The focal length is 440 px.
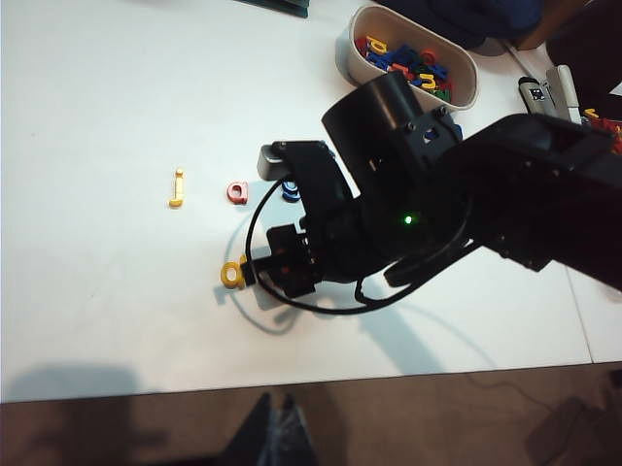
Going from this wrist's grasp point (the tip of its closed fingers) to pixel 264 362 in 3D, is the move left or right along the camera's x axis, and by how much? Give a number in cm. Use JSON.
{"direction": "left", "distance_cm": 4.2}

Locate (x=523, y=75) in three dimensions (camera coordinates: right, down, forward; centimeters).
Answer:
(33.3, -26.0, 72.4)

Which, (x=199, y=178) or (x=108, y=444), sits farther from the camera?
(x=108, y=444)

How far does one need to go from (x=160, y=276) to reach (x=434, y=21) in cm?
53.2

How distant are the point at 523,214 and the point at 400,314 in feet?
0.969

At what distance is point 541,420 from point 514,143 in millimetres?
1329

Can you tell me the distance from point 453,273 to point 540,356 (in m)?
0.144

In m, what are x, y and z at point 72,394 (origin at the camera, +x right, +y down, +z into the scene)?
(-0.199, 0.129, 0.357)

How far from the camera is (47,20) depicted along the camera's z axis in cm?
46.8

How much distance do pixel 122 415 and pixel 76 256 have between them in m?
0.653

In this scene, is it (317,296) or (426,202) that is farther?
(317,296)

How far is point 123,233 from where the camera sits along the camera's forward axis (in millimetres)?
415

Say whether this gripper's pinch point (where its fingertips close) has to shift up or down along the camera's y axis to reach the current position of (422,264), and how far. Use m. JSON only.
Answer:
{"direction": "up", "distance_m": 0.021}

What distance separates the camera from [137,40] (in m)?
0.496

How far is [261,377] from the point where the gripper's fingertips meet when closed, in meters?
0.333

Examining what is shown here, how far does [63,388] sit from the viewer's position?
14.02 inches

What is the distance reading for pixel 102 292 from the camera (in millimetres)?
391

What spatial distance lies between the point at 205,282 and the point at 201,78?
0.241m

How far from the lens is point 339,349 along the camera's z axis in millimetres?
445

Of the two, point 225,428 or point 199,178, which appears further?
point 225,428

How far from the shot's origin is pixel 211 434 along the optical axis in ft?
3.115

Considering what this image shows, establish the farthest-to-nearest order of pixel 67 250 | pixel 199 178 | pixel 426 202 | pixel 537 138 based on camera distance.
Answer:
1. pixel 199 178
2. pixel 67 250
3. pixel 426 202
4. pixel 537 138

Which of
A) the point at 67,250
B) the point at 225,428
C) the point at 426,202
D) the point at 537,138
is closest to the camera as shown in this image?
the point at 537,138

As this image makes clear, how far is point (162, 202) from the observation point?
43.8cm

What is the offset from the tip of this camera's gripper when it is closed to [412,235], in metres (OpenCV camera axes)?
(0.066, -0.037, 0.175)

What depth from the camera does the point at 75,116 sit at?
44.1 cm

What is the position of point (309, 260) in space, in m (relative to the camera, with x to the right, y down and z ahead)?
(-0.008, 0.021, 0.347)
